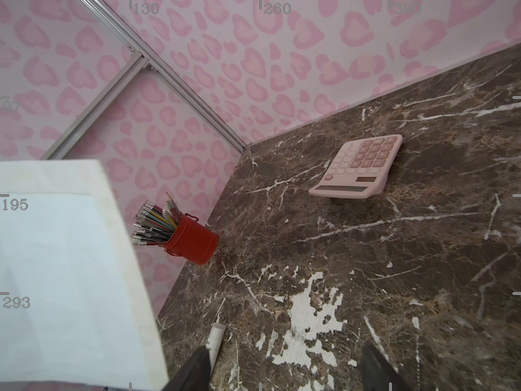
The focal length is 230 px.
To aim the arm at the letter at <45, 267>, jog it 11.6 cm left and 1.2 cm up.
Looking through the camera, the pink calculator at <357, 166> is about 39.9 cm away.
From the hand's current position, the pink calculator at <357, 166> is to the right.
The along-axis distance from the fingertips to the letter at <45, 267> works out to 2.8 cm.
